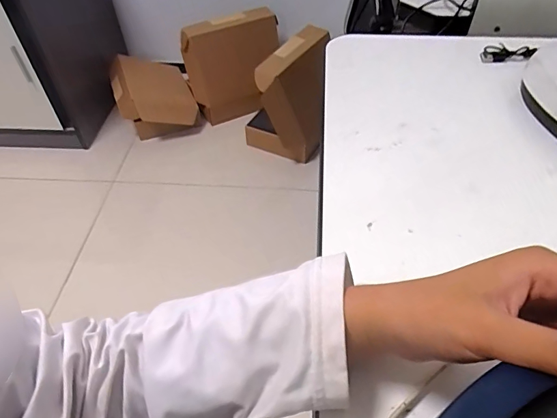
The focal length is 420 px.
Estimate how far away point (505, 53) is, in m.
0.497
